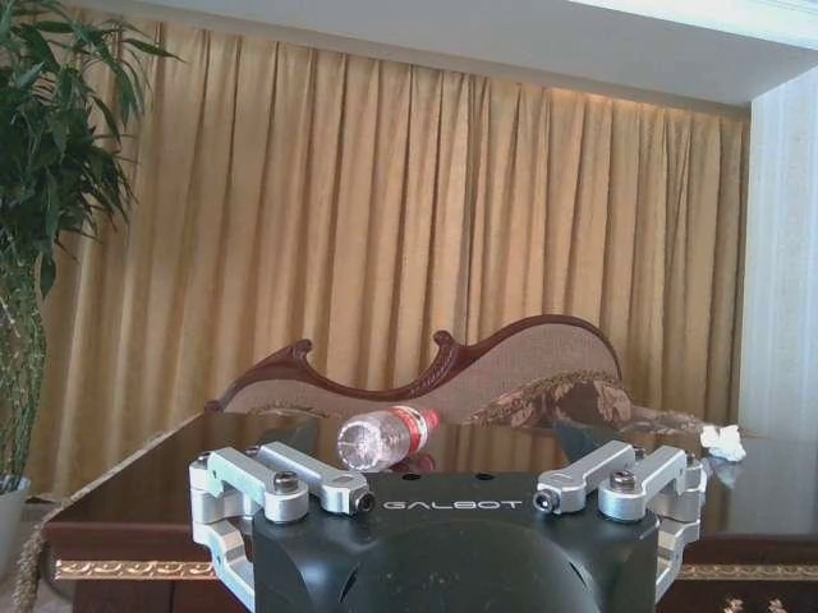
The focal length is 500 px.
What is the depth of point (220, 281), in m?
2.437
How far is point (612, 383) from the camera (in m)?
1.885
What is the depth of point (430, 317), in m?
2.569
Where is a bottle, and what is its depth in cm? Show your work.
Position in the image: (376, 439)
Edges: (382, 410), (396, 463)
Size in the image = √((396 - 382)² + (463 - 410)²) = 55 px
Real size ≈ 5.8 cm
Depth = focal length × real size / size in the image = 500 × 5.8 / 55 = 52.7 cm
